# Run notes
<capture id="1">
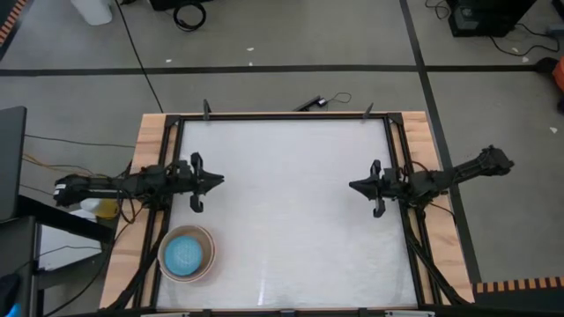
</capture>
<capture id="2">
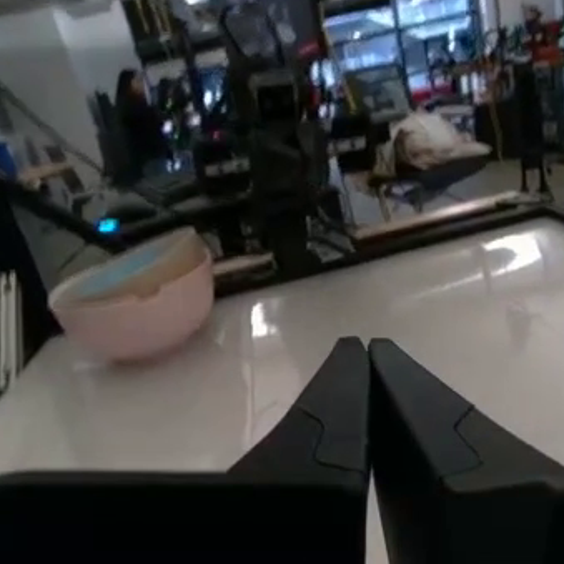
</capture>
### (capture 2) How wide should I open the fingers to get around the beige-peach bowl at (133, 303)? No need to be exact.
6 inches

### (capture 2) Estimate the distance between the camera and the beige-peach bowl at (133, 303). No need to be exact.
21 inches

